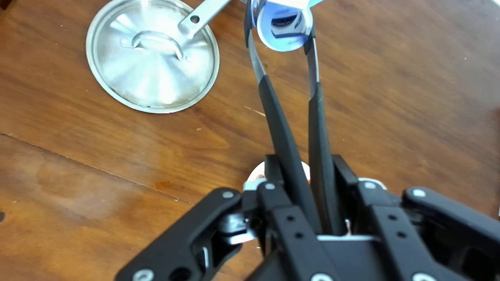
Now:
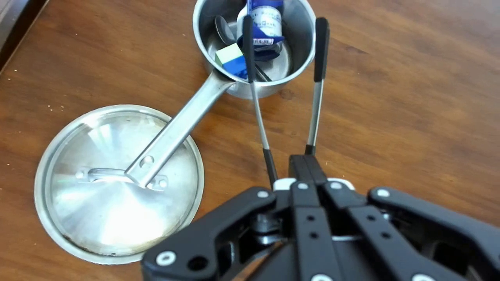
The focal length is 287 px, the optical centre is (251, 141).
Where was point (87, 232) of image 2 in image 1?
[128, 87]
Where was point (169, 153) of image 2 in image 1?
[209, 18]
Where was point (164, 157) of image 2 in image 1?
[206, 19]
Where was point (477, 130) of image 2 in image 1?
[416, 61]
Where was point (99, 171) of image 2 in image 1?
[145, 33]
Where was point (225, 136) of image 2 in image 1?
[235, 33]
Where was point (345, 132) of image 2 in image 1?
[324, 46]
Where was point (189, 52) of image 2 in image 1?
out of view
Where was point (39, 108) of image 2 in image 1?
out of view
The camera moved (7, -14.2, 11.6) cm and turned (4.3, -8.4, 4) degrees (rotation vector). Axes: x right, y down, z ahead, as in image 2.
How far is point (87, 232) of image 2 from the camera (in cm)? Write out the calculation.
Same point in image 1: (128, 87)
Lens distortion: small
Without the rotation = (128, 87) rotated by (-4.3, 8.4, -4) degrees = (174, 118)
Disparity in y = 118 - 232 = -114 px
Pixels from centre = 118 - 141 = -23 px
Depth = (focal length * move down - pixels from centre * move ahead) / disparity = (287 * (-14.2) - (-23) * 11.6) / (-114) = (-4075.4 - (-266.8)) / (-114) = -3808.6 / (-114) = 33.4 cm
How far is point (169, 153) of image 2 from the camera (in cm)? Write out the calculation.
Same point in image 1: (209, 18)
Lens distortion: small
Without the rotation = (209, 18) rotated by (-4.3, 8.4, -4) degrees = (245, 46)
Disparity in y = 46 - 153 = -107 px
Pixels from centre = 46 - 141 = -95 px
Depth = (focal length * move down - pixels from centre * move ahead) / disparity = (287 * (-14.2) - (-95) * 11.6) / (-107) = (-4075.4 - (-1102)) / (-107) = -2973.4 / (-107) = 27.8 cm
